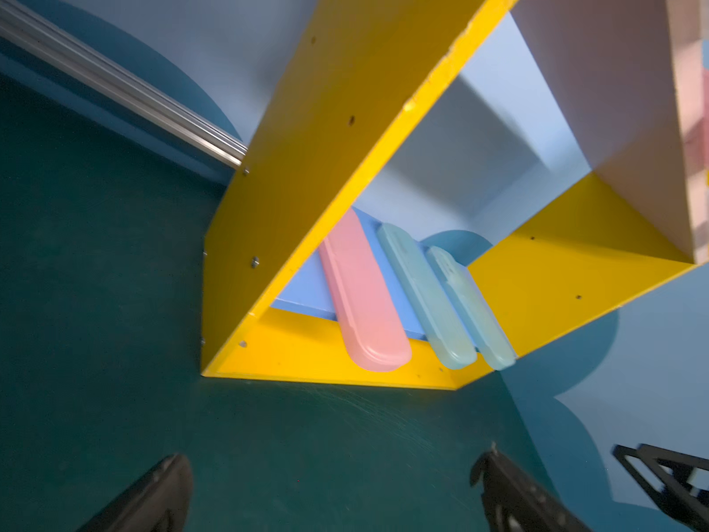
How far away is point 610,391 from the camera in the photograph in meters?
0.694

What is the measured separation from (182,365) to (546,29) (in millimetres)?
449

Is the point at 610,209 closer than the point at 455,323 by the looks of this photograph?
No

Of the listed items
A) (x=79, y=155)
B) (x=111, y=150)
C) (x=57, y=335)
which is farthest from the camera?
(x=111, y=150)

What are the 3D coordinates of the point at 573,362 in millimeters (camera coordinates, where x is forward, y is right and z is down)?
(758, 541, 227)

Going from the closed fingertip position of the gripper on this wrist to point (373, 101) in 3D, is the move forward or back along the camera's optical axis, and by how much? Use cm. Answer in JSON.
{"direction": "forward", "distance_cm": 8.7}

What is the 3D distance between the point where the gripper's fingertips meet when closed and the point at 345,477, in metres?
0.303

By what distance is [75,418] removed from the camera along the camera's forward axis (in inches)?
8.49

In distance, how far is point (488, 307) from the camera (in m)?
0.587

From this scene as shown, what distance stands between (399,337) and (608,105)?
27.1 cm

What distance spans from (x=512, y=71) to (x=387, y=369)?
47.2 centimetres

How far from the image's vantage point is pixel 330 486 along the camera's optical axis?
31.9 centimetres

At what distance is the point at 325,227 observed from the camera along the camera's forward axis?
7.83 inches

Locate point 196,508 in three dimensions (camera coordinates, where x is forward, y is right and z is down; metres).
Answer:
(0.230, -0.134, 0.192)

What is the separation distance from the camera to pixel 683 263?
0.432m

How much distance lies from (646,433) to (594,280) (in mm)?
404

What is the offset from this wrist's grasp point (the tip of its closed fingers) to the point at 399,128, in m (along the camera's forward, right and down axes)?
(0.073, 0.029, -0.124)

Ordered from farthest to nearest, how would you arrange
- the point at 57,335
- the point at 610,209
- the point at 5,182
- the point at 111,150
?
the point at 610,209 → the point at 111,150 → the point at 5,182 → the point at 57,335

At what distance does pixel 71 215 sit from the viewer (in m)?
0.310

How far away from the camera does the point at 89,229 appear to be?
31.4cm

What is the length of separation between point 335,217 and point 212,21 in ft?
1.115

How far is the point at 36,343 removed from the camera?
22.7 cm

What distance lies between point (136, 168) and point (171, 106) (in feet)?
0.315

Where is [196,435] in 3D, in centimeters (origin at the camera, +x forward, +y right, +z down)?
(26.3, -15.0, 15.0)

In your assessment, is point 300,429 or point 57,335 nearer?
point 57,335

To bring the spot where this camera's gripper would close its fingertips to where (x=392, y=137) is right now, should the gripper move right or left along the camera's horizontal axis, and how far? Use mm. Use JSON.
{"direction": "right", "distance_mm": 25}
